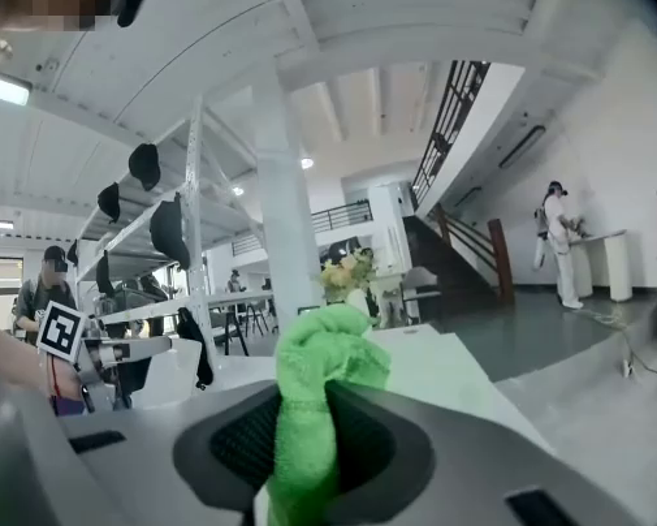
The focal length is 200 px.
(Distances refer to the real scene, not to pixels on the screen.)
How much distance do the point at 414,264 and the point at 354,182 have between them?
4.526 m

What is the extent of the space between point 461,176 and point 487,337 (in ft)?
9.670

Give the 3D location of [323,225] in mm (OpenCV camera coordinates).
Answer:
(-168, -1255, 6607)

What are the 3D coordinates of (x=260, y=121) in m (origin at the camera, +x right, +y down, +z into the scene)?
(-0.416, -0.919, 1.092)

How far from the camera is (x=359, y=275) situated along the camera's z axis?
0.585 m

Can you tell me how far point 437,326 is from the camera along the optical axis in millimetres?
2266

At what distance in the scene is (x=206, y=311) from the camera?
1.817 ft

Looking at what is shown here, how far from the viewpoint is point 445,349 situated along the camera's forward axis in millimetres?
378

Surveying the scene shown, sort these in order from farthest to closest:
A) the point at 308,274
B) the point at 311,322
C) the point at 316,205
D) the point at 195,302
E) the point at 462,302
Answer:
the point at 316,205 > the point at 462,302 > the point at 308,274 > the point at 195,302 > the point at 311,322

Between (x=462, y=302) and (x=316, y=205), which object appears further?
(x=316, y=205)

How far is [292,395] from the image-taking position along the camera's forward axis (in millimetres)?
76

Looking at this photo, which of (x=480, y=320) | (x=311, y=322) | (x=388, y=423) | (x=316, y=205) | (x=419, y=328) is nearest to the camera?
(x=388, y=423)

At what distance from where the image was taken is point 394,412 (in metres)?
0.061

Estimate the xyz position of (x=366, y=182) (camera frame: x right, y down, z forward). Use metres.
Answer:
(1.241, -2.620, 6.239)

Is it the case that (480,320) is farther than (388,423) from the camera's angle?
Yes

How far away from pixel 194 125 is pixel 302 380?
99.9 cm

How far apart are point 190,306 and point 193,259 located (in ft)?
0.507

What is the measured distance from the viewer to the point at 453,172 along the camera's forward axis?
3169 millimetres

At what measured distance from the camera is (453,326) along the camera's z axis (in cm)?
211.8

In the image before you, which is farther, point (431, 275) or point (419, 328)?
point (431, 275)

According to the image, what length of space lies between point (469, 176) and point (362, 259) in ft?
12.993

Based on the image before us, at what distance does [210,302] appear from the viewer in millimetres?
609

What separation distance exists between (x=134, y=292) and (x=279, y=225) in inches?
41.37
